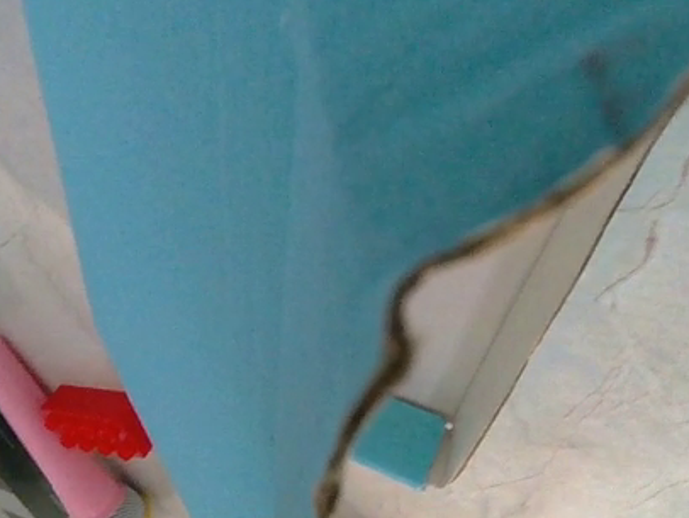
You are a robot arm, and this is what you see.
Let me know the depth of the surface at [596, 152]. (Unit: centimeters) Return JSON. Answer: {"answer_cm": 15.1}
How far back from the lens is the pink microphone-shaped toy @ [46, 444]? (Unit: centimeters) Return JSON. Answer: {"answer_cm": 36.5}
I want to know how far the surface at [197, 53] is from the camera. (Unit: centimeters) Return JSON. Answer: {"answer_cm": 17.7}
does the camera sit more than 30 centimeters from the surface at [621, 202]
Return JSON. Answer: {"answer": false}
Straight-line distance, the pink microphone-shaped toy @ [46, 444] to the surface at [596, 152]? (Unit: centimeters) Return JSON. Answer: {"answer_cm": 33.8}
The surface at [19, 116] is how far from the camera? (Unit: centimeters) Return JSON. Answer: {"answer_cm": 22.7}
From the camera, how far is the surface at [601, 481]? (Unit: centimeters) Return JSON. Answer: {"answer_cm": 23.6}
